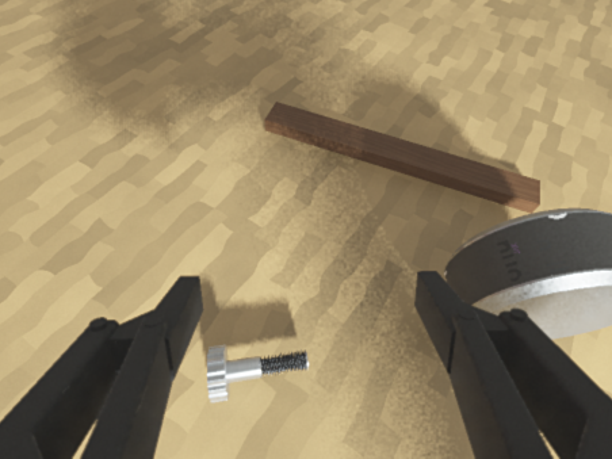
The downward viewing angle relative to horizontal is 58 degrees.
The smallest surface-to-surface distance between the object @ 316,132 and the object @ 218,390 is 14.3cm.
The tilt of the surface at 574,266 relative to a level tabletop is 19 degrees.
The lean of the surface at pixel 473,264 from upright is 20 degrees.
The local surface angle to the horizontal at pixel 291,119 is 1 degree.
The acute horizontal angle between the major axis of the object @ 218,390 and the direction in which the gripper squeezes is 8 degrees.
